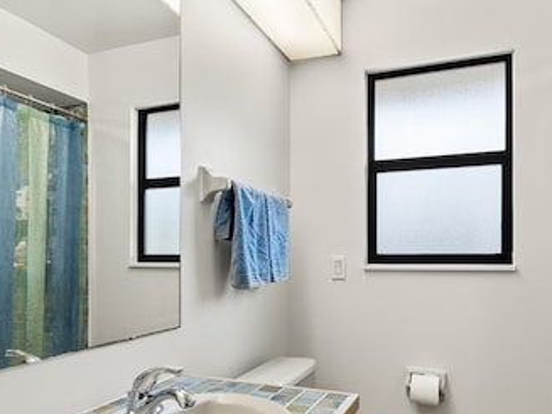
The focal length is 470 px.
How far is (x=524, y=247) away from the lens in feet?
6.53

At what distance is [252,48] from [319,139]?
22.0 inches

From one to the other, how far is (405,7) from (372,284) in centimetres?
131

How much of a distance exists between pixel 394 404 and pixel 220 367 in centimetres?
92

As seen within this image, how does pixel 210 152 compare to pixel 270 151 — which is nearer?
pixel 210 152

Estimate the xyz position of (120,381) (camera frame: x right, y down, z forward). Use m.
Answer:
(-0.42, 0.47, 1.23)

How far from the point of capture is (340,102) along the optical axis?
2372 millimetres

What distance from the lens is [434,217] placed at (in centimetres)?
222

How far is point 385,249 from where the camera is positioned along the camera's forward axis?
2.29 meters

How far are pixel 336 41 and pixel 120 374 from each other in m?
1.76

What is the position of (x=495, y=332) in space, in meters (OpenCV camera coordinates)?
(0.95, 0.55, 1.99)

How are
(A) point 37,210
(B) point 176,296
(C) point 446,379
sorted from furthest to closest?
1. (C) point 446,379
2. (B) point 176,296
3. (A) point 37,210

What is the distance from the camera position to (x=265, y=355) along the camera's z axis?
82.7 inches

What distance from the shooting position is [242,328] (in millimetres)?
1904

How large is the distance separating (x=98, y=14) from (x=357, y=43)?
1.44m

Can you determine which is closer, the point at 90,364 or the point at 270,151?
the point at 90,364

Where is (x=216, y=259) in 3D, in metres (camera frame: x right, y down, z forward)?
(-0.22, 0.20, 1.76)

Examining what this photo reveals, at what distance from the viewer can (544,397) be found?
190 centimetres

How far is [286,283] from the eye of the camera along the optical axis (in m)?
2.36

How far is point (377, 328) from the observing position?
7.16 feet

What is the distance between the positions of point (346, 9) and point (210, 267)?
4.91ft

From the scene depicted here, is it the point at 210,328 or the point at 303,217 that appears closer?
the point at 210,328

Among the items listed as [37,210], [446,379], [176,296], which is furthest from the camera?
[446,379]
